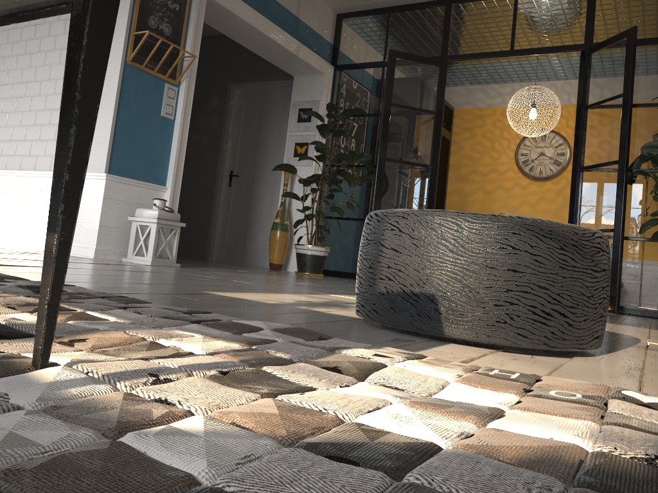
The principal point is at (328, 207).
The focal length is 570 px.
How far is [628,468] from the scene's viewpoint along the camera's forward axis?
0.51m

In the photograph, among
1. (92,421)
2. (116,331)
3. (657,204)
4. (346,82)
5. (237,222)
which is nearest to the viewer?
(92,421)

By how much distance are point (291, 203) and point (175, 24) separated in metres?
2.49

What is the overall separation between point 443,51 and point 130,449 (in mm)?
5860

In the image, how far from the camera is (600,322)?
1.49 meters

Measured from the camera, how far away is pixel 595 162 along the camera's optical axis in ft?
15.8

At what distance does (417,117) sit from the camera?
224 inches

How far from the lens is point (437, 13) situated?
5.94 metres

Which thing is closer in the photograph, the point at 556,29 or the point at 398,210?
the point at 398,210

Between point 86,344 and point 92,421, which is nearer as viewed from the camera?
point 92,421

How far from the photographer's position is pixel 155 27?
14.0ft

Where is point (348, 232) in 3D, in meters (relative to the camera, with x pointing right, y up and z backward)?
(0.21, -0.27, -6.12)

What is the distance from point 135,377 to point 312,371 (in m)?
0.27

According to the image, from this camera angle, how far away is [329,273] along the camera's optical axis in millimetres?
6149

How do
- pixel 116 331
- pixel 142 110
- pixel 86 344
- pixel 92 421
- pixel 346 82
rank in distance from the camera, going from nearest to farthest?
pixel 92 421 → pixel 86 344 → pixel 116 331 → pixel 142 110 → pixel 346 82

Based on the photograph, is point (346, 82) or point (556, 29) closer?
point (556, 29)

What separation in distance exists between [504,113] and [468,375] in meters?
7.78

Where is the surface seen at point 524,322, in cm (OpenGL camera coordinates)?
(47, -28, -138)

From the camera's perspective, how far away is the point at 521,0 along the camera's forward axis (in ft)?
18.1

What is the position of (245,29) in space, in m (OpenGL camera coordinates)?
(-0.78, 1.67, -5.32)

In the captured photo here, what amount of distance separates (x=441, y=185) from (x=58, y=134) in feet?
25.6

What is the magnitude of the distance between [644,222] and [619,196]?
479 mm

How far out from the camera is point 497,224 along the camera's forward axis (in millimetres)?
1406
